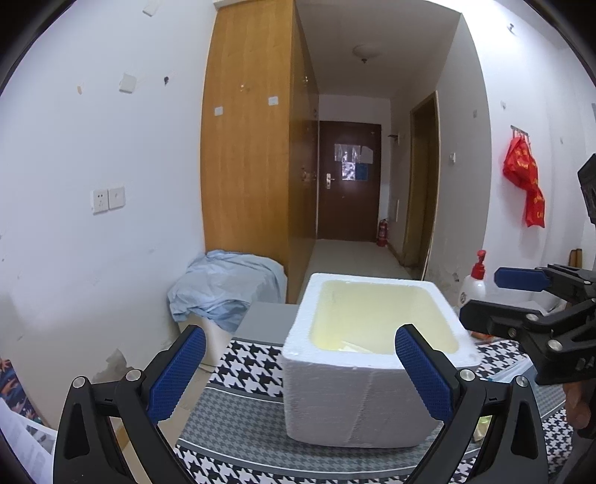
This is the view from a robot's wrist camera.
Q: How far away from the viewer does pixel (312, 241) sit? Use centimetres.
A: About 304.9 cm.
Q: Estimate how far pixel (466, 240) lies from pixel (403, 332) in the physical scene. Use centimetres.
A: About 168.9 cm.
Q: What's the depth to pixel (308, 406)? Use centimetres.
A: About 18.3 cm.
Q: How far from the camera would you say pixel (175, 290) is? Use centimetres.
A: About 107.9 cm.
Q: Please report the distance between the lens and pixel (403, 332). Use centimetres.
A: About 10.1 cm.
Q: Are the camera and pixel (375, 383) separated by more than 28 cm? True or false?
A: False.
